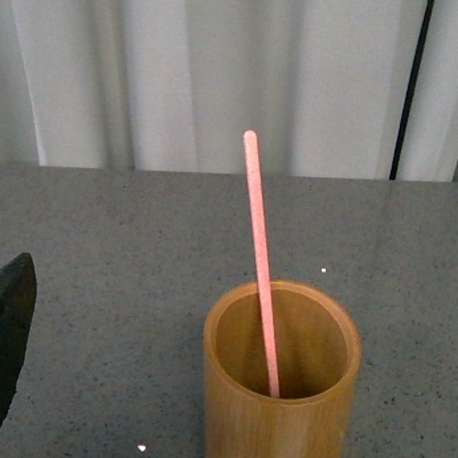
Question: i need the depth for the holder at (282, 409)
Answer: 24.4 centimetres

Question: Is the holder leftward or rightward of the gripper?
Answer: right

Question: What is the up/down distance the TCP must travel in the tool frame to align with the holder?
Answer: down 15.7 centimetres

